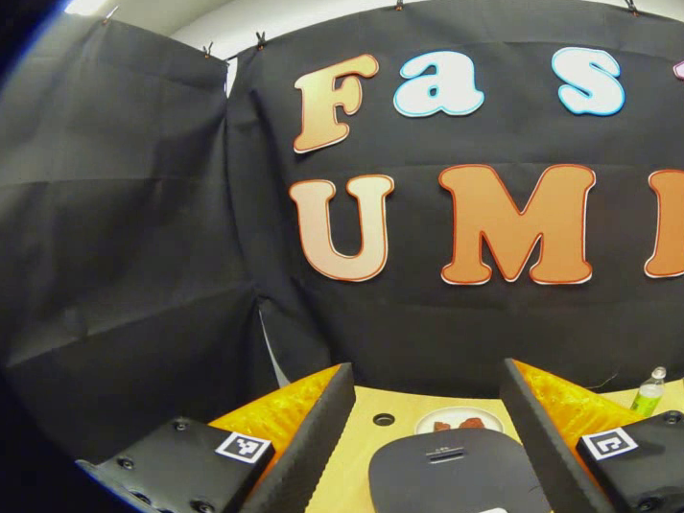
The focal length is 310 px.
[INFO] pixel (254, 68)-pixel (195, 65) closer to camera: pixel (195, 65)
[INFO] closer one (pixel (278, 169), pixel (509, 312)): pixel (509, 312)
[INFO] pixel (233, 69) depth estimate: 89.8 cm
